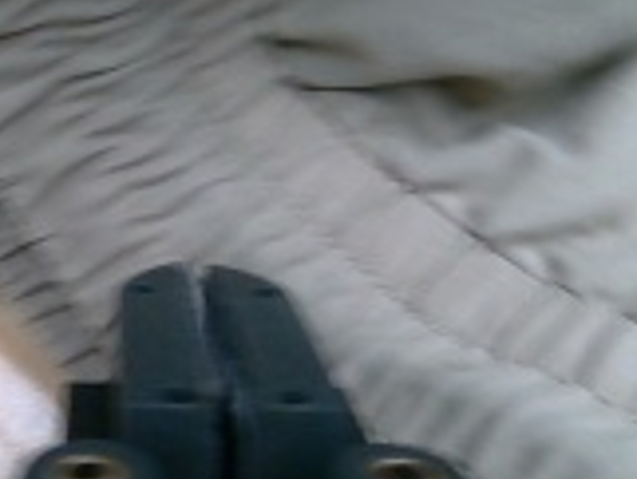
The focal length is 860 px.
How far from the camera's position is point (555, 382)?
121 millimetres

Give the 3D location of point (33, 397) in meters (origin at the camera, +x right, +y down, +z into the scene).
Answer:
(-0.032, 0.018, 0.093)

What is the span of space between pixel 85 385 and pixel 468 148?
3.19 inches

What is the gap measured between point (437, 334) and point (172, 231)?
0.038 meters

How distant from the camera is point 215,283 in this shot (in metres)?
0.099

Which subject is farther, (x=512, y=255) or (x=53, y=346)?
(x=512, y=255)

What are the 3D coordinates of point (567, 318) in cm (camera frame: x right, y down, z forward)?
(3.4, 1.2, 13.1)

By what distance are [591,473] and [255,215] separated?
0.052 m

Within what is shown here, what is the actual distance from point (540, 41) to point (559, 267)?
0.118 feet

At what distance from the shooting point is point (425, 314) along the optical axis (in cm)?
12.3

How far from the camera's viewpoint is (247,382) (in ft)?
0.265

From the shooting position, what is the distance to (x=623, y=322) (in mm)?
135

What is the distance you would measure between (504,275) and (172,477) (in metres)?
0.073

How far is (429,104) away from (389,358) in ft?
0.167

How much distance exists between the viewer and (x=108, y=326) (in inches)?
3.87

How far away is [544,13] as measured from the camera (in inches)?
5.68

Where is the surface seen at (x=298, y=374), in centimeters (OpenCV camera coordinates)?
(-0.2, 1.3, 8.3)

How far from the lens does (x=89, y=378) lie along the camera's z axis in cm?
9.6

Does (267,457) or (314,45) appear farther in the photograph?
(314,45)

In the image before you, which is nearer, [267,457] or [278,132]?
[267,457]

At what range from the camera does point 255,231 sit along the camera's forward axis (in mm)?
118
